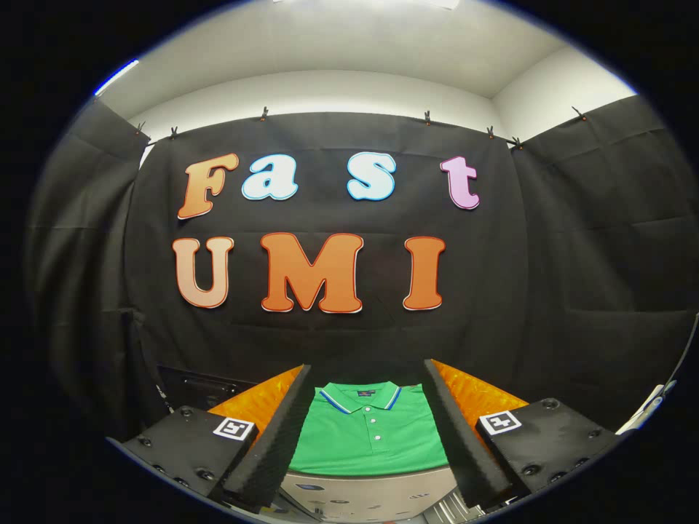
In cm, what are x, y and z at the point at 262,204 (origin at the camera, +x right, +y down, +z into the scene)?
(-34.0, -25.3, 84.2)

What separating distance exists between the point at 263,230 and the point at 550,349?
4.632 ft

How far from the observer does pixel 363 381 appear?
82.7cm

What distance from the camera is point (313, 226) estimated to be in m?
0.85

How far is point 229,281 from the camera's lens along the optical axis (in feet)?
2.69

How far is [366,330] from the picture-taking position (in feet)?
2.77

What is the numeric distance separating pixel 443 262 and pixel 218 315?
0.93m

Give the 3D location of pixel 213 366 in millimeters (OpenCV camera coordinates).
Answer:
(-607, 516, 798)

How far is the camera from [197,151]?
830 mm

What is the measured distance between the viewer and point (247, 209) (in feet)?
2.75

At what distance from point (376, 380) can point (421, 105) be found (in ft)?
5.29

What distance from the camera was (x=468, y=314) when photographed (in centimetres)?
86.3

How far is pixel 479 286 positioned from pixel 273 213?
35.23 inches

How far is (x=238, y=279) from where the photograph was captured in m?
0.82

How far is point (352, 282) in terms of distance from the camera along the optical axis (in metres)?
0.84

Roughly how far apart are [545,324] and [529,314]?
10.4 cm

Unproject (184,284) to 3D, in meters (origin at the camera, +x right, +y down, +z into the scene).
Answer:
(-0.704, 0.106, 0.808)

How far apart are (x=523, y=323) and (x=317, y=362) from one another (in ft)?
3.19

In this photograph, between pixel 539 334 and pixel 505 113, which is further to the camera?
pixel 505 113
